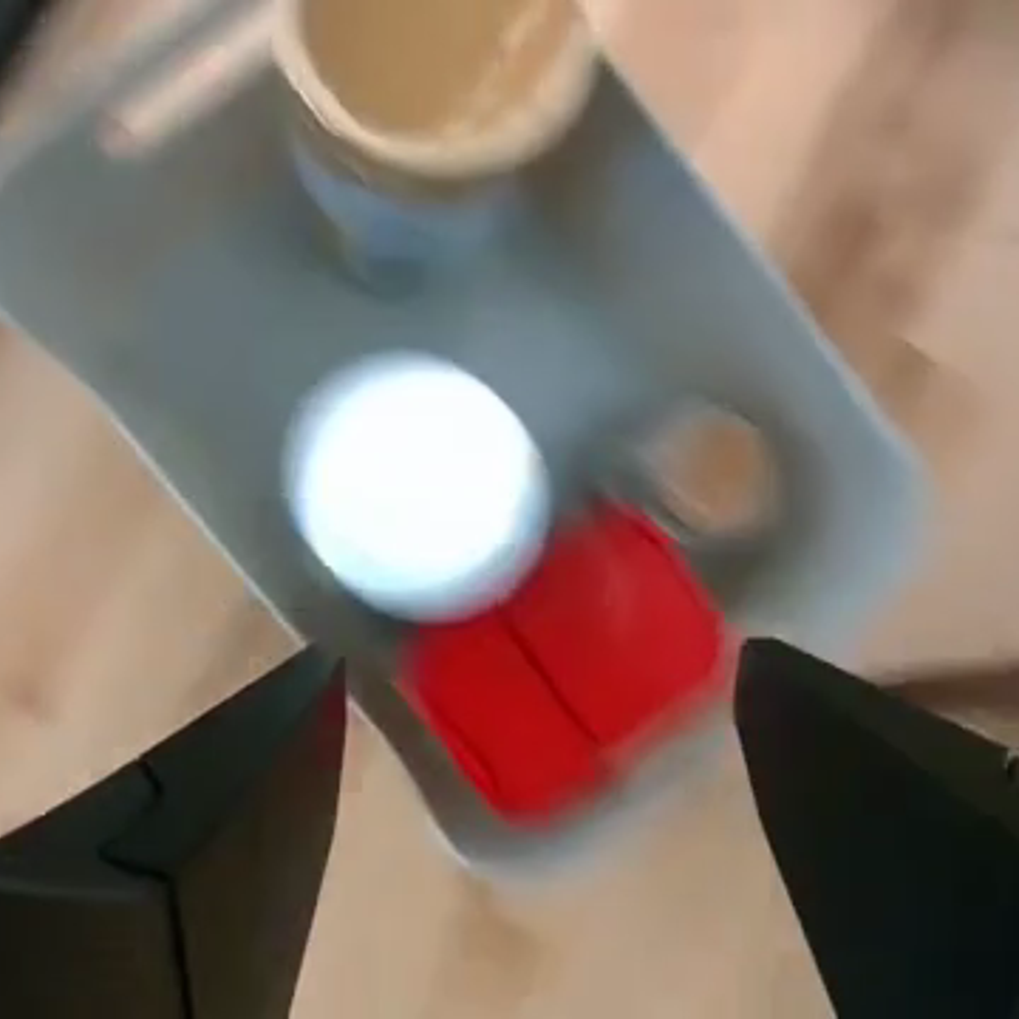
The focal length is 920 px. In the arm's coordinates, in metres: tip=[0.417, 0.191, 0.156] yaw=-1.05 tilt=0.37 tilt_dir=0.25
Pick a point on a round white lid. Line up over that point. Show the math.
Round white lid: pixel (417, 476)
Where the gripper would land: (470, 611)
Offset right in the picture ≈ -0.012 m
Offset up in the picture ≈ 0.027 m
Picture right, in the arm's axes = (cos(yaw), sin(yaw)) = (cos(-1.05), sin(-1.05)) = (0.498, -0.867)
Picture up, in the arm's axes = (-sin(yaw), cos(yaw)) = (0.867, 0.498)
Move = offset right × picture right + offset up × picture up = -0.012 × (0.498, -0.867) + 0.027 × (0.867, 0.498) = (0.017, 0.024) m
New position = tip + move = (0.417, 0.191) + (0.017, 0.024) = (0.434, 0.215) m
Length of the move = √(0.017² + 0.024²) = 0.029 m
Lined up before the move (within 0.02 m)? 0.029 ≥ 0.02, so no
